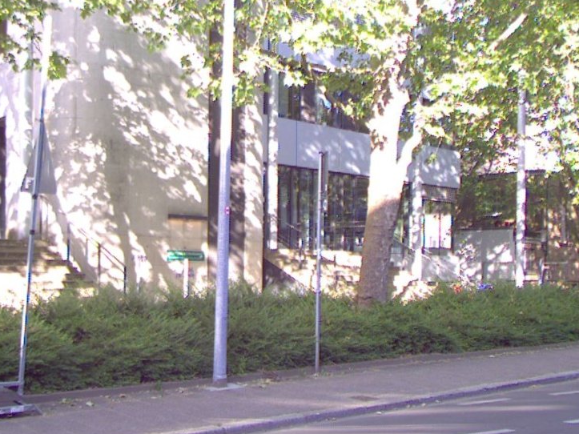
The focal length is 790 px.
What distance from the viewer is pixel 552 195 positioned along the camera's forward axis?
4467 cm

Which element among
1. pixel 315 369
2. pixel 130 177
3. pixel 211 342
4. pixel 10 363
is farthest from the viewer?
pixel 130 177

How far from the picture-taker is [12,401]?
7.82 m

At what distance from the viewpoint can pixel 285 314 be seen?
496 inches

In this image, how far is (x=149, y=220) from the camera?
19652 millimetres

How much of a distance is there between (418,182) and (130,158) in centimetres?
1336

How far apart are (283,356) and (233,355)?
79 centimetres

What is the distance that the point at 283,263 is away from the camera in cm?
2324

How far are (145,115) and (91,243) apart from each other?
11.2 ft

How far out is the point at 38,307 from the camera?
10349mm

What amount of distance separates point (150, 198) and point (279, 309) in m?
7.96

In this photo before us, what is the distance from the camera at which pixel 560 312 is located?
18341 mm

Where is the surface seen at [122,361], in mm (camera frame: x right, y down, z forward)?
(-2070, 1721, 9629)

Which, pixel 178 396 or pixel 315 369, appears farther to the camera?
pixel 315 369

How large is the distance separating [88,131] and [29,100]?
5.10ft

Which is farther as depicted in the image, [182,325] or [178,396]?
[182,325]

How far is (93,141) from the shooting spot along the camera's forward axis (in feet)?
61.9

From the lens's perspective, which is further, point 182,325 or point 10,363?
point 182,325

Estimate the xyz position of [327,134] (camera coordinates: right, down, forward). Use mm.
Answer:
(1429, -3124, 31941)

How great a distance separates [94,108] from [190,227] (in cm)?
389

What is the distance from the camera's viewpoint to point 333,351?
12.4 metres

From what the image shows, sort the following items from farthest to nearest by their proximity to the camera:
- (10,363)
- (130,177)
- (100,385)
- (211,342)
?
1. (130,177)
2. (211,342)
3. (100,385)
4. (10,363)

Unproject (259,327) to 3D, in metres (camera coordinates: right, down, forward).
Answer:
(-0.48, 1.62, 12.03)
